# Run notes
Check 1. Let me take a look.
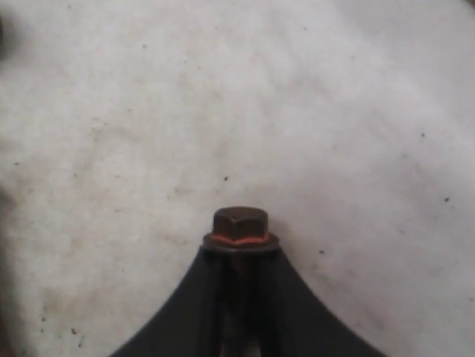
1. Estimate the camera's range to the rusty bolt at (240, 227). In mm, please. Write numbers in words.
One hundred eleven millimetres
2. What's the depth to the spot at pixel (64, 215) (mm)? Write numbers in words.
One hundred twenty-six millimetres
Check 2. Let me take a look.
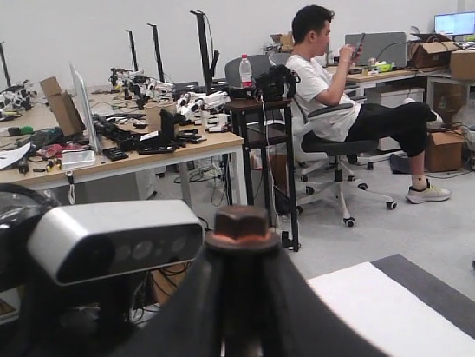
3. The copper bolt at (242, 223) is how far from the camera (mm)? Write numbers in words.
One hundred nine millimetres
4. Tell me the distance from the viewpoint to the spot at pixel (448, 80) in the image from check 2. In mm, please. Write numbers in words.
Three thousand two hundred forty-four millimetres
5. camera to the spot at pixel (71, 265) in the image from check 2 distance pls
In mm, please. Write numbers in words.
One hundred sixty-six millimetres
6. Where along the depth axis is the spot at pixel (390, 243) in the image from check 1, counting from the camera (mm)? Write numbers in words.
One hundred thirty-three millimetres
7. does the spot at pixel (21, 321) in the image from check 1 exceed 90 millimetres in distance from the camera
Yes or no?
Yes
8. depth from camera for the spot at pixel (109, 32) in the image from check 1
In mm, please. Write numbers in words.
One hundred twenty-three millimetres
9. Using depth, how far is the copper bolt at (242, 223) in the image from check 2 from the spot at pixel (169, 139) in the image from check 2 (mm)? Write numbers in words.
One thousand seven hundred seventy-eight millimetres
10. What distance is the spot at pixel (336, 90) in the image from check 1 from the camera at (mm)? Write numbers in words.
One hundred twenty-nine millimetres
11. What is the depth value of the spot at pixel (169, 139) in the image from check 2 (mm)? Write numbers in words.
One thousand eight hundred fifty-three millimetres
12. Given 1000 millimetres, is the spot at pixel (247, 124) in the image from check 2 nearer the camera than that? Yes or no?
No
